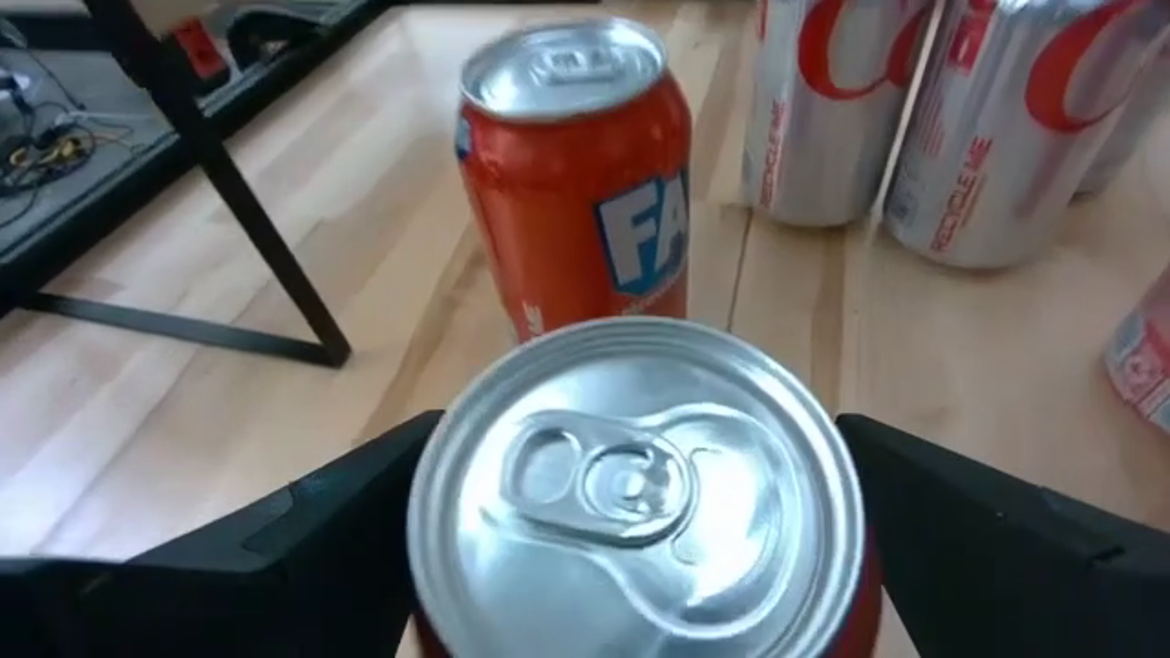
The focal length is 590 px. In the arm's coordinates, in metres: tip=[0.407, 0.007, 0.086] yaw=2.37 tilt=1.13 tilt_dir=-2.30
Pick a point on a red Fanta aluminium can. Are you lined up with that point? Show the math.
Red Fanta aluminium can: at (638, 492)
Where the gripper would land, going straight down: (645, 437)
Offset right in the picture ≈ -0.001 m
Offset up in the picture ≈ -0.026 m
Picture right, in the arm's axes = (cos(yaw), sin(yaw)) = (cos(2.37), sin(2.37)) = (-0.717, 0.697)
Picture up, in the arm's axes = (-sin(yaw), cos(yaw)) = (-0.697, -0.717)
Move = offset right × picture right + offset up × picture up = -0.001 × (-0.717, 0.697) + (-0.026) × (-0.697, -0.717) = (0.019, 0.018) m
New position = tip + move = (0.407, 0.007) + (0.019, 0.018) = (0.426, 0.025) m
Distance to move = √(0.019² + 0.018²) = 0.026 m
Lined up (within 0.02 m)? 0.026 ≥ 0.02, so no
